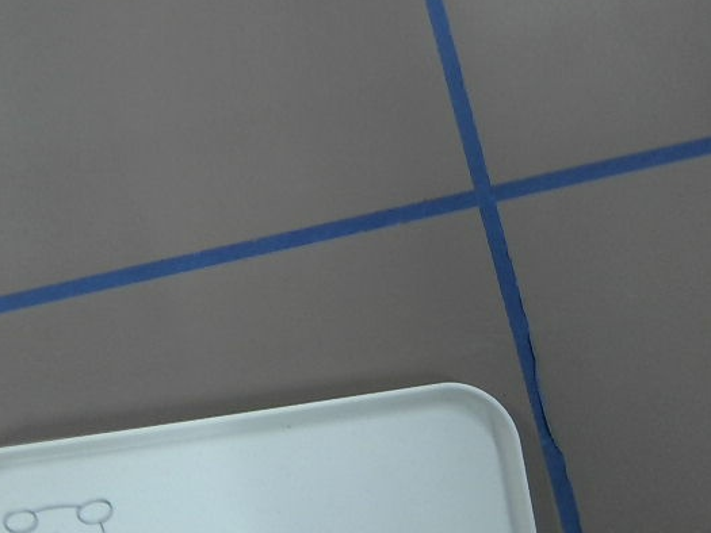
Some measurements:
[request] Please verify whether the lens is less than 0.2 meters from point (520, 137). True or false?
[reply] False
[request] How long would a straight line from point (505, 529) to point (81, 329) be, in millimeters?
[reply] 255 millimeters
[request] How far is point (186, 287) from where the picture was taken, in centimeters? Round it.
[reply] 36 centimeters
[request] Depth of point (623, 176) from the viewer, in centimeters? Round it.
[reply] 36 centimeters
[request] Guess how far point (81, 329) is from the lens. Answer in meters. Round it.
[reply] 0.35 meters
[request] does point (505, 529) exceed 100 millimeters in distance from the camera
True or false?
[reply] True
